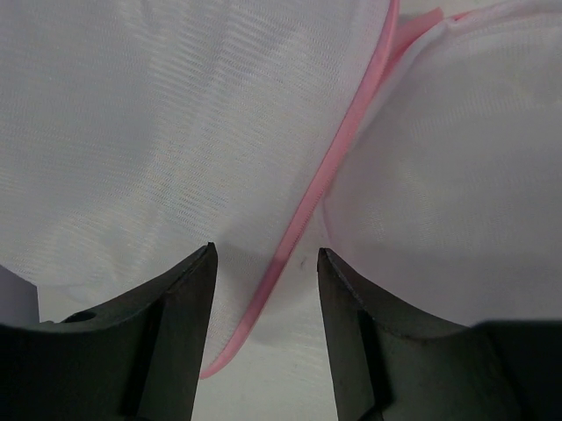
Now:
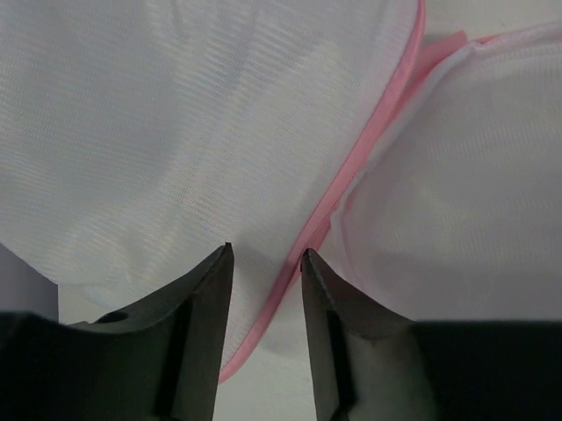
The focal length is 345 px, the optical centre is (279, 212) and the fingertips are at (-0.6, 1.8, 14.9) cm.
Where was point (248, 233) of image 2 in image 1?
[235, 227]
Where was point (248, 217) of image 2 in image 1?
[233, 210]
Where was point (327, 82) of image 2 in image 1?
[306, 69]
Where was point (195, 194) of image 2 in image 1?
[176, 189]
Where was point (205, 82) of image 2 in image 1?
[180, 73]
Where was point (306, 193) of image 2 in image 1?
[292, 183]
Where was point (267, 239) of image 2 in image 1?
[254, 234]
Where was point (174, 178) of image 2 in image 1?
[154, 173]
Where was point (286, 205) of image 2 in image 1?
[273, 196]
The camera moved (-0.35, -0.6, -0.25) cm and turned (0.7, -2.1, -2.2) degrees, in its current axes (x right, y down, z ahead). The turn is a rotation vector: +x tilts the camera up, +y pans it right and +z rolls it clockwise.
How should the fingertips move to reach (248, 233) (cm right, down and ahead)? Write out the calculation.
Match in image 1: (235, 227)
Lens distortion: small
Without the rotation = (235, 227) rotated by (-0.7, 2.1, 2.2) degrees = (247, 230)
Disparity in y = 230 − 233 = -3 px, too small to triangulate
Depth ≈ 14.3 cm
Right of the camera = (x − centre x) × depth ÷ focal length = (248 − 279) × 14.3 ÷ 345 = -1.3 cm
Down from the camera = (y − centre y) × depth ÷ focal length = (233 − 212) × 14.3 ÷ 345 = 0.9 cm
From the fingertips = (right, down, depth) − fingertips = (-1.3, 0.9, 14.3) − (-0.6, 1.8, 14.9) = (-0.7, -0.9, -0.6) cm
Between the fingers? maybe
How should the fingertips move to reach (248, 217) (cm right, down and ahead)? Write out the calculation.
Match in image 1: (233, 210)
Lens distortion: small
Without the rotation = (233, 210) rotated by (-0.7, 2.1, 2.2) degrees = (246, 213)
Disparity in y = 213 − 217 = -4 px, too small to triangulate
Depth ≈ 14.1 cm
Right of the camera = (x − centre x) × depth ÷ focal length = (248 − 279) × 14.1 ÷ 345 = -1.3 cm
Down from the camera = (y − centre y) × depth ÷ focal length = (217 − 212) × 14.1 ÷ 345 = 0.2 cm
From the fingertips = (right, down, depth) − fingertips = (-1.3, 0.2, 14.1) − (-0.6, 1.8, 14.9) = (-0.7, -1.6, -0.8) cm
Between the fingers? maybe
